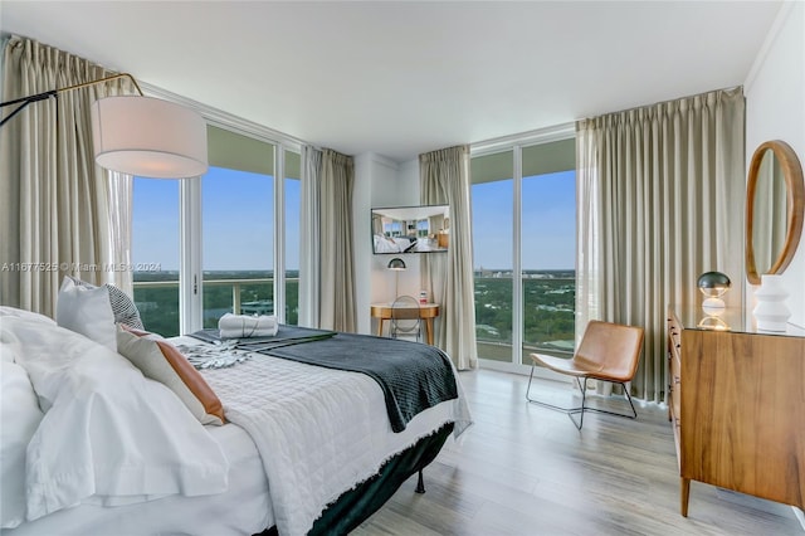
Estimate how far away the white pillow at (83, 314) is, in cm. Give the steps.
Endpoints: (65, 277), (117, 350)
True span: about 32.4 cm
Apparent span = sqrt((117 - 65)^2 + (350 - 277)^2) = 90 px
Focal length: about 370 px
Depth = focal length * true span / apparent span = 370 * 32.4 / 90 = 133.2 cm
